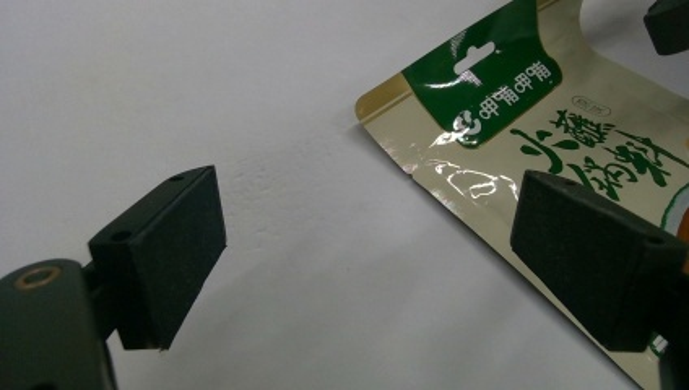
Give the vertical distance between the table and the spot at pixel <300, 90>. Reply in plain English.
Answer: Measured up from the table, the spot at pixel <300, 90> is at 0.0 centimeters.
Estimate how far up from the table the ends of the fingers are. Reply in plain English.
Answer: The fingertips are 2.7 centimeters off the table.
